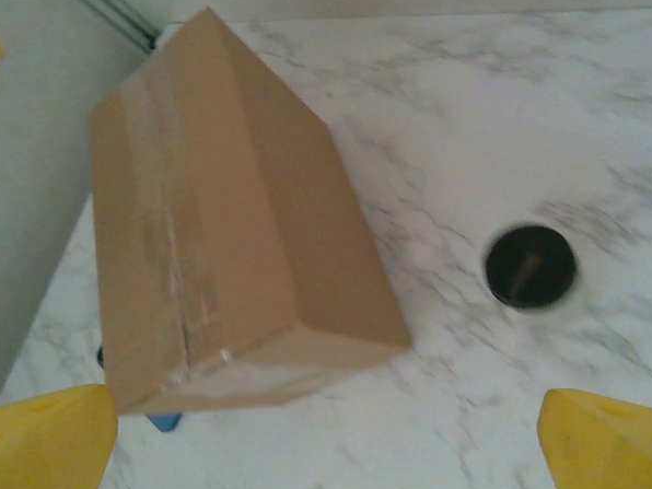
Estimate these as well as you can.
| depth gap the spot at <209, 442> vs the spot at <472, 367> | 3 in. |
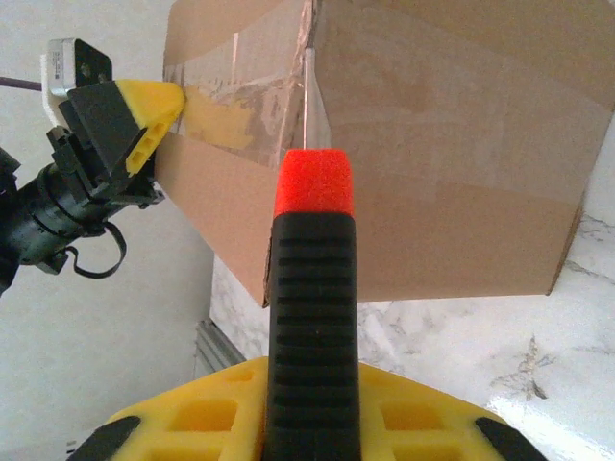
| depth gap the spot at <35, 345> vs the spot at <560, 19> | 19 in. |
